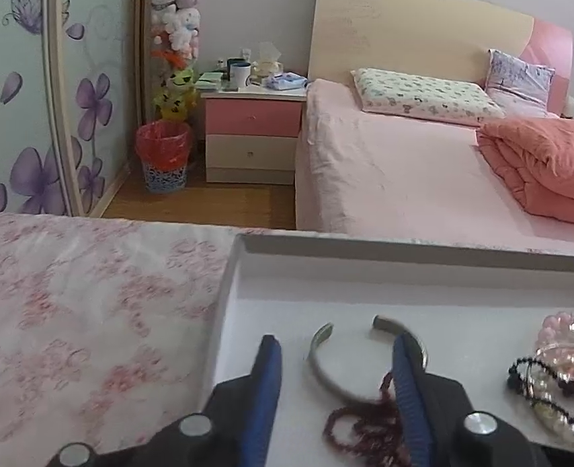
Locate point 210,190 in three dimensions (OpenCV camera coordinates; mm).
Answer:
(-362, -204, 1926)

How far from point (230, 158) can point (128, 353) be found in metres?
1.750

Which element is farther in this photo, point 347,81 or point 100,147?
point 347,81

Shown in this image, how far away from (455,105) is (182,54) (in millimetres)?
1262

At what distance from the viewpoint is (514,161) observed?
1.184 m

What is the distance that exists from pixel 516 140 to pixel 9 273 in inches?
52.22

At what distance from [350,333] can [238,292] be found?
0.076 meters

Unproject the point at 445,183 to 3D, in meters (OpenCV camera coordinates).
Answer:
(0.466, -0.152, 1.156)

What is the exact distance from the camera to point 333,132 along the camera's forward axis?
1.415 m

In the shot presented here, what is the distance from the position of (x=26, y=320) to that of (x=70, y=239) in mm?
92

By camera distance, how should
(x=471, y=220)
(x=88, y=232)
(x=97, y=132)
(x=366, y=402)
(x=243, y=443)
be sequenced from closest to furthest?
1. (x=243, y=443)
2. (x=366, y=402)
3. (x=88, y=232)
4. (x=471, y=220)
5. (x=97, y=132)

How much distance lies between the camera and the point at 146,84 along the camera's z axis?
203.1cm

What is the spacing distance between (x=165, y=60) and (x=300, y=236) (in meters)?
1.832

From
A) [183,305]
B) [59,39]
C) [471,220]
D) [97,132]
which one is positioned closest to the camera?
[183,305]

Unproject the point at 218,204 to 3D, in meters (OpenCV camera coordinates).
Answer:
(-0.304, -0.127, 1.821)

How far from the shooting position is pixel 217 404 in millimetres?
87

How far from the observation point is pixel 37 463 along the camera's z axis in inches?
6.04

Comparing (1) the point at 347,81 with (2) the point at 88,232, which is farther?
(1) the point at 347,81

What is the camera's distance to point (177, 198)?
6.088ft

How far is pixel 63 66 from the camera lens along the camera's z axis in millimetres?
1185

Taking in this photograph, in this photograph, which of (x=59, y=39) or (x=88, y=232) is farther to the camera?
(x=59, y=39)

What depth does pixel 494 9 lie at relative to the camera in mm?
1733

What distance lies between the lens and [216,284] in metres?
0.276
